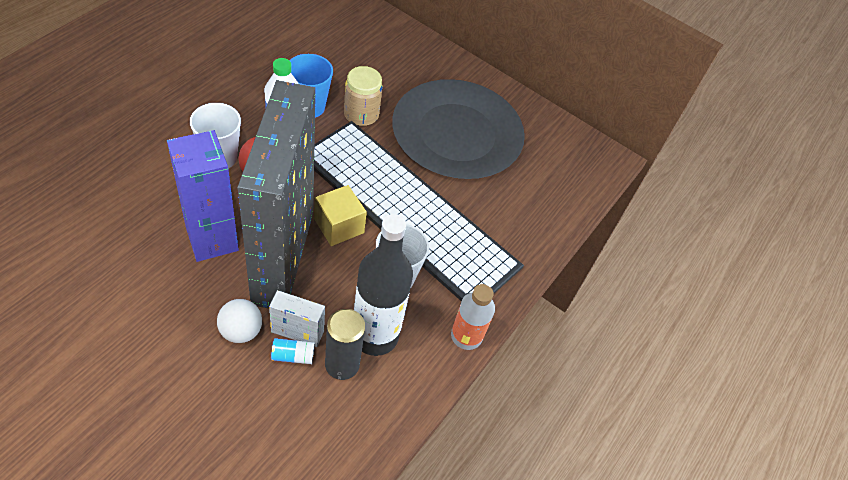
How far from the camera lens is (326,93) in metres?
1.398

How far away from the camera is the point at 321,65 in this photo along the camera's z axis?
55.37 inches

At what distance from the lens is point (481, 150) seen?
1440 mm

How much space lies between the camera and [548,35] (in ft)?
4.835

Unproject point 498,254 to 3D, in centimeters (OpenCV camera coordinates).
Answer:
(12.8, 2.5, 129.1)

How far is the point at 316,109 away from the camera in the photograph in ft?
4.646

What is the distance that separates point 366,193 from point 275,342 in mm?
335

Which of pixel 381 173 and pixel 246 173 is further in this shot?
pixel 381 173

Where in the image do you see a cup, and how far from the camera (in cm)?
[222, 125], 133.0 cm

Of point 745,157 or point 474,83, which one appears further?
point 745,157

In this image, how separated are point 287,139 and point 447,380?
445 millimetres

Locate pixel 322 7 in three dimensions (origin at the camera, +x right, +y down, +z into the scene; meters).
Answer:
(-0.219, -0.503, 1.621)

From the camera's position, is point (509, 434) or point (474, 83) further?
point (509, 434)

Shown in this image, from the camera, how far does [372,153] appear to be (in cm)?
138.3

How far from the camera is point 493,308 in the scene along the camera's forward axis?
1130 millimetres

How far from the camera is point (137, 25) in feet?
4.969

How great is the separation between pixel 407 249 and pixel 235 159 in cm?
36.5

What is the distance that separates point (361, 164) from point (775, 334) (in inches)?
53.38

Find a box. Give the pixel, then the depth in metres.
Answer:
(278,191), 0.949 metres
